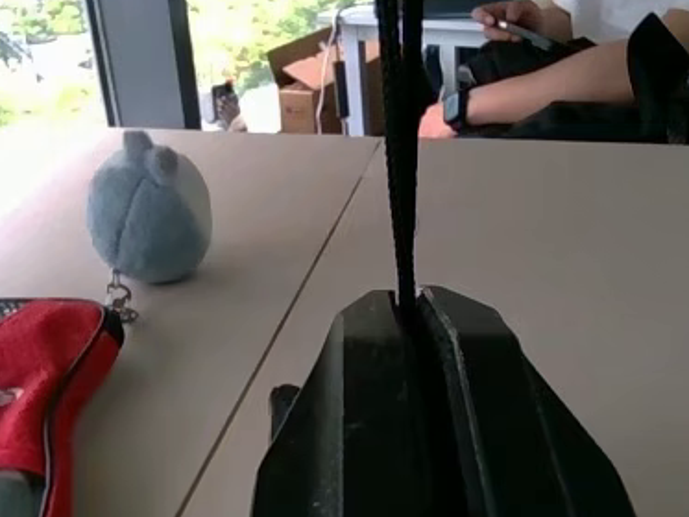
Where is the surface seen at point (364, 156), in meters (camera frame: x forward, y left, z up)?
(0.558, -0.016, 0.078)

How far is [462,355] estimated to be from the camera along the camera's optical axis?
0.073m

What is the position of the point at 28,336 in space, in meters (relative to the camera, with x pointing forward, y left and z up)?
(0.311, 0.137, -0.034)

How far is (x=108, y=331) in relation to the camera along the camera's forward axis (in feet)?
1.063

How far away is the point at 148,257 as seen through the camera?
381 millimetres

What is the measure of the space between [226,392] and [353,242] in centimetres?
14.2

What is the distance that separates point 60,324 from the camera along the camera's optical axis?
321mm

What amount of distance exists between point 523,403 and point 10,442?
0.804ft

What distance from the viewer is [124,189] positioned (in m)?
0.368

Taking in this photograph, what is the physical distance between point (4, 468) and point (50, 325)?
0.261 ft

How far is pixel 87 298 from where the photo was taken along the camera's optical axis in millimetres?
373

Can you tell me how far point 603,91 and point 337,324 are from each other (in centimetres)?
78.5

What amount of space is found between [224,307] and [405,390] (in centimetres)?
31.7

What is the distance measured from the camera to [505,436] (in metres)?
0.064

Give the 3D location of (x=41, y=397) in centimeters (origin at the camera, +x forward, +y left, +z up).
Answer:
(28.3, 12.0, -5.5)

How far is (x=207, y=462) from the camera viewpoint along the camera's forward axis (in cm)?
28.0

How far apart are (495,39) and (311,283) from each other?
615 mm

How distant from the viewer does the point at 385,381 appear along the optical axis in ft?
0.231
